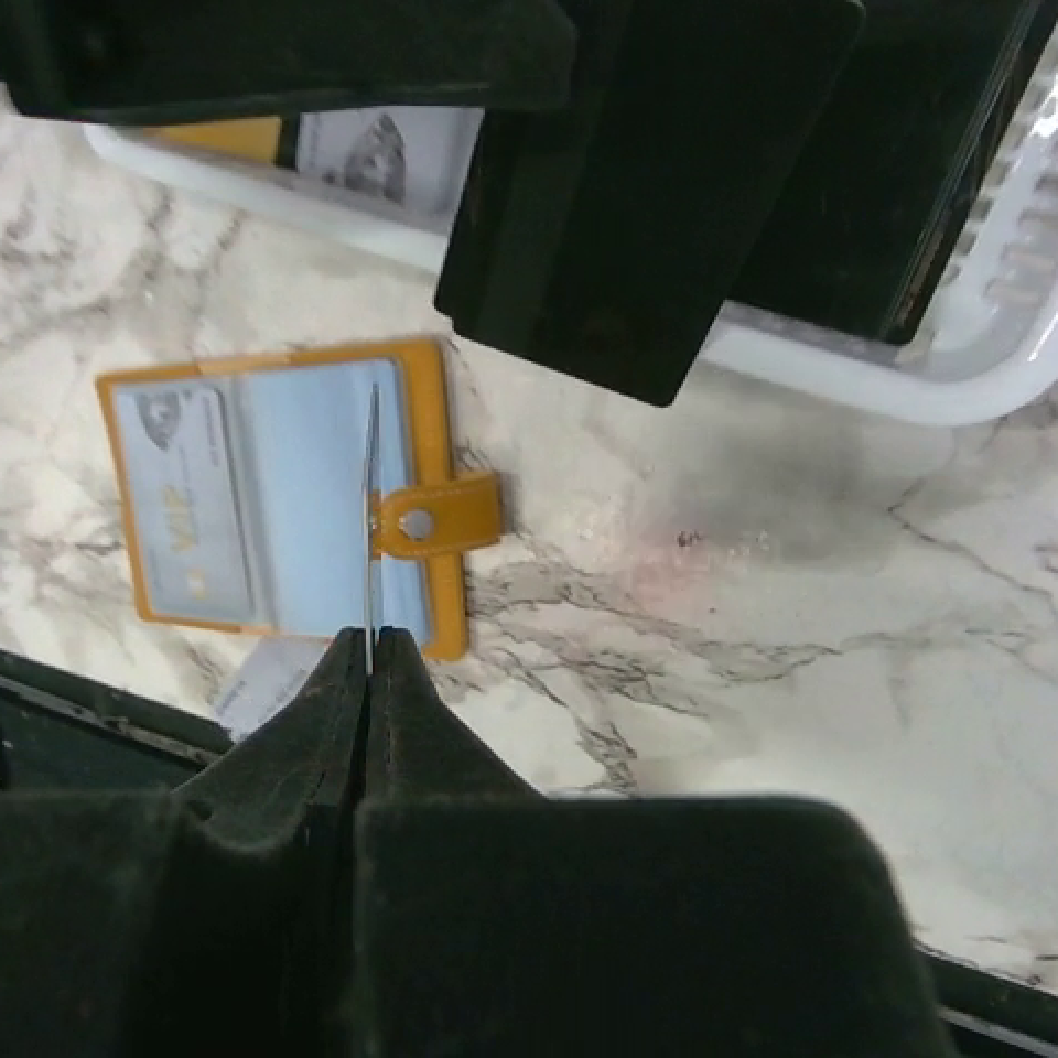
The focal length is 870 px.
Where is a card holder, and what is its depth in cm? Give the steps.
Location: (239, 452)
Opposite edges: (290, 354), (318, 635)
Span in the image = sqrt((318 - 290)**2 + (635 - 354)**2) = 282 px
Physical span ~ 9.7 cm
Depth = focal length * physical span / span in the image = 870 * 9.7 / 282 = 29.9 cm
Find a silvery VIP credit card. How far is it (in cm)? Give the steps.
Location: (179, 472)
Opposite edges: (163, 382), (200, 617)
Span in the image = sqrt((200 - 163)**2 + (617 - 382)**2) = 238 px
Physical span ~ 9.2 cm
Depth = focal length * physical span / span in the image = 870 * 9.2 / 238 = 33.6 cm
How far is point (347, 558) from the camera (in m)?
0.291
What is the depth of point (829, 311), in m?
0.197
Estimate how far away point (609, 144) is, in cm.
15.1
